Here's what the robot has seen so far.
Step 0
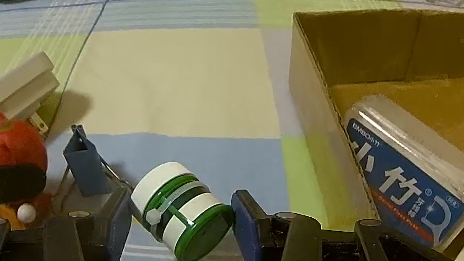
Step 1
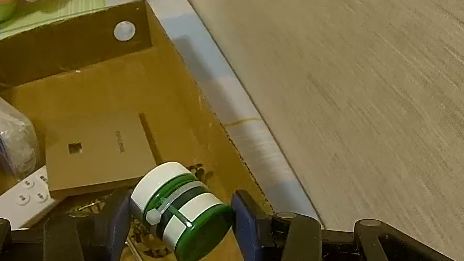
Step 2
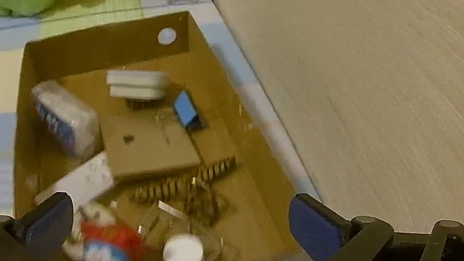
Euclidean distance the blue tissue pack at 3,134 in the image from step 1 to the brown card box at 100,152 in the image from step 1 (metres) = 0.082
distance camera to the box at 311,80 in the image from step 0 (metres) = 0.206
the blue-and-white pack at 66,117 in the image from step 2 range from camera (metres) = 0.359
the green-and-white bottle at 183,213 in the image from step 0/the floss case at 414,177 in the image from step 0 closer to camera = green-and-white bottle
